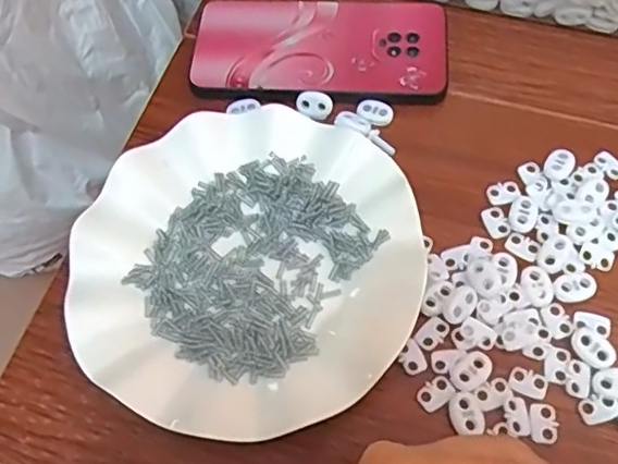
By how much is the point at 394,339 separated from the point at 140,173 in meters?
0.173

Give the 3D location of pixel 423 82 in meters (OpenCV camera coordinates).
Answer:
(0.072, -0.094, 0.396)

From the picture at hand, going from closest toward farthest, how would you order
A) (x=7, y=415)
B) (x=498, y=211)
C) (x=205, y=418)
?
(x=205, y=418) < (x=7, y=415) < (x=498, y=211)

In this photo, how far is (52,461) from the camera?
31.5cm

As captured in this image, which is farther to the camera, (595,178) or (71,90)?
(71,90)

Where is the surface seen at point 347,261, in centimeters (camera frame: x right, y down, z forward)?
(2.1, 1.6, 34.5)

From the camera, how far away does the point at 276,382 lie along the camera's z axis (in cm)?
31.0

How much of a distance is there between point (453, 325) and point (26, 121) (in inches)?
19.97

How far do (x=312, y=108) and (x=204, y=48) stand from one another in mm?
87

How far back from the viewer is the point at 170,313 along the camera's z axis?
0.337m

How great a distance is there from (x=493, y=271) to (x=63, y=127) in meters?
0.506

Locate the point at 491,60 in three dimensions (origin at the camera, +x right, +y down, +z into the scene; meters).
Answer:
(0.121, -0.114, 0.417)

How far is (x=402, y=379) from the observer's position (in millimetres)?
321

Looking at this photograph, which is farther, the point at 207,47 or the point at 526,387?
the point at 207,47

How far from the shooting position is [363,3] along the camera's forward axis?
42.7cm

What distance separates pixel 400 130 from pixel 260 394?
7.26 inches

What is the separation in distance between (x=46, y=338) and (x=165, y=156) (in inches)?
4.78

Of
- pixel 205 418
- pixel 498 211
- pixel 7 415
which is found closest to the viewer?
pixel 205 418

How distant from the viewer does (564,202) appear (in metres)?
0.352

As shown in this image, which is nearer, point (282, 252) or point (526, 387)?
point (526, 387)

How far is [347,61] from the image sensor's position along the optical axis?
1.324 feet

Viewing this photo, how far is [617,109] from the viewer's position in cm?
39.0

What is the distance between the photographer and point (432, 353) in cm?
32.6
